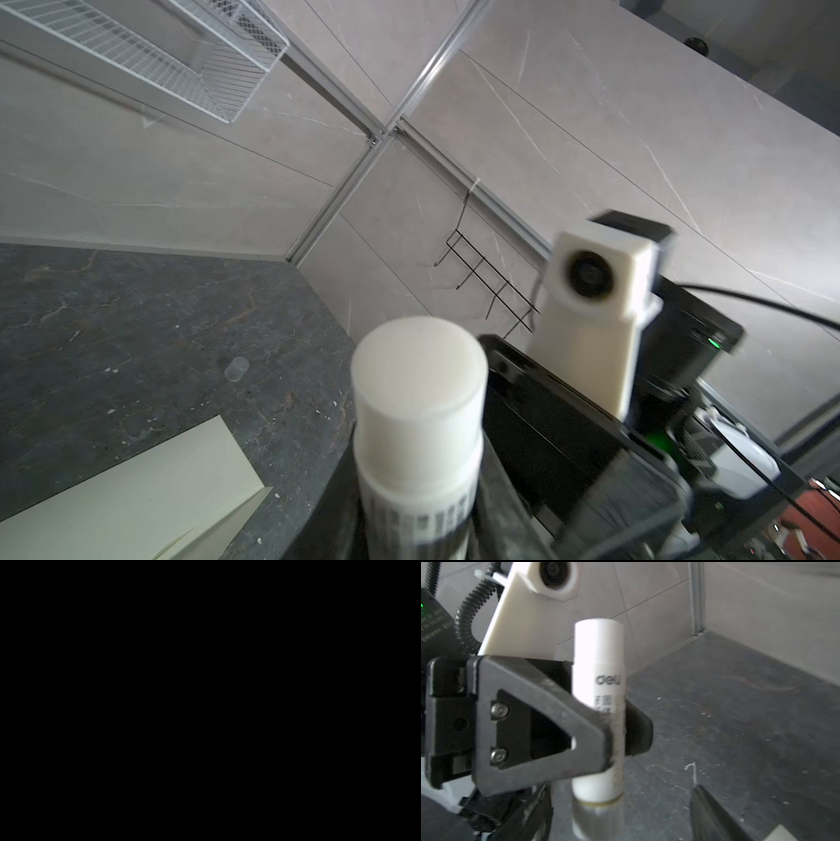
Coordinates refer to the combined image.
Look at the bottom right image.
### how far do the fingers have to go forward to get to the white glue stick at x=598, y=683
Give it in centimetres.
1.7 cm

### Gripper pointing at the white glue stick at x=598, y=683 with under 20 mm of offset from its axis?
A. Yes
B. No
B

